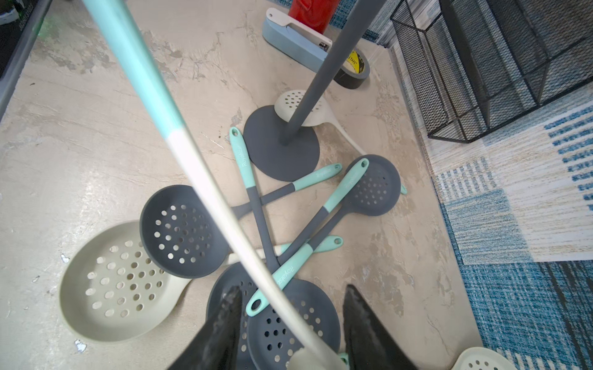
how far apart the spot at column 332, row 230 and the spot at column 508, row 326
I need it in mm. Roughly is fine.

382 mm

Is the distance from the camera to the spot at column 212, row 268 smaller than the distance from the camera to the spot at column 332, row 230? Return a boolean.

true

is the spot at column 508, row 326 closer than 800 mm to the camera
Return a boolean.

true

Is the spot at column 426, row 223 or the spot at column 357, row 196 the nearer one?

the spot at column 357, row 196

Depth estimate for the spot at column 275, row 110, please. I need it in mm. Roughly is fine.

375 mm

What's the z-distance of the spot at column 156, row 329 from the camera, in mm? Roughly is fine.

227 mm

